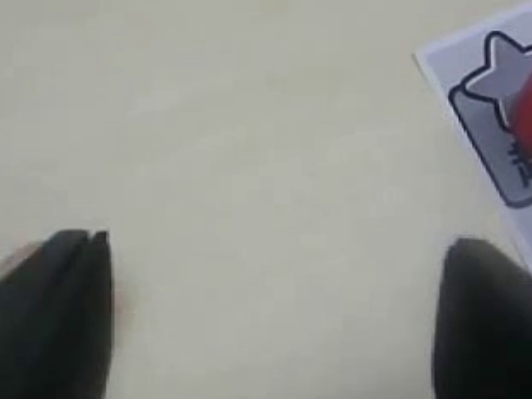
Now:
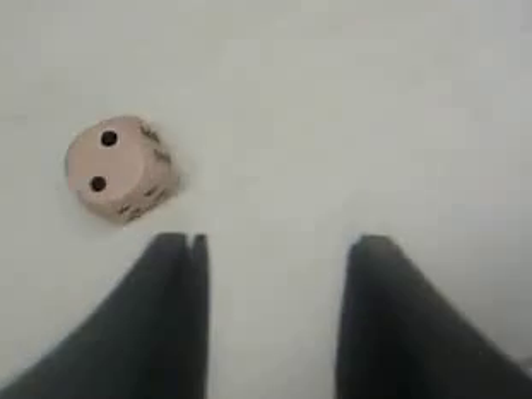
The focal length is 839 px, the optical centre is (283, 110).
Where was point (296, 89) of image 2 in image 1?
[196, 221]
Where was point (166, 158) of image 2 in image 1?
hidden
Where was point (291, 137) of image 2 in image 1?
[188, 272]
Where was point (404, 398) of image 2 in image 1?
on the gripper
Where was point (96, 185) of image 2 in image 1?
out of view
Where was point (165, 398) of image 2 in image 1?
on the gripper
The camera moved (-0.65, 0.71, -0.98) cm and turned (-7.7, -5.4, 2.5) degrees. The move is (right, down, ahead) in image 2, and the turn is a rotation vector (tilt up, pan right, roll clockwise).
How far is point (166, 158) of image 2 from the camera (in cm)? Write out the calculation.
Match in image 1: hidden, so can't triangulate
Estimated depth ≈ 30.4 cm
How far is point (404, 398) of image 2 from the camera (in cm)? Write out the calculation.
Match in image 1: it moves with the camera, so can't triangulate
Estimated depth ≈ 8.0 cm
